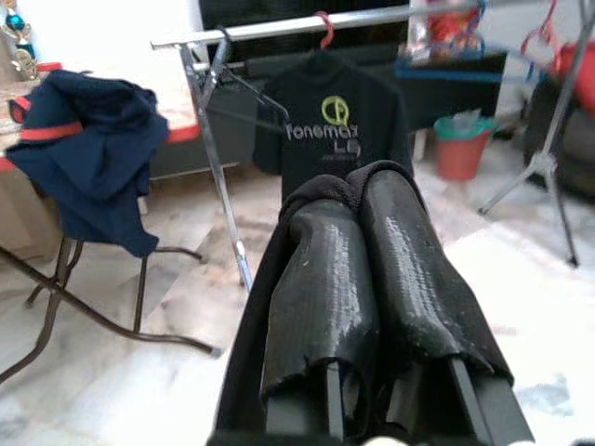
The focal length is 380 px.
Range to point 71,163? 0.511m
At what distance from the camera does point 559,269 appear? 1.249m
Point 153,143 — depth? 0.533m
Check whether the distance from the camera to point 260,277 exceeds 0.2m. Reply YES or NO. NO
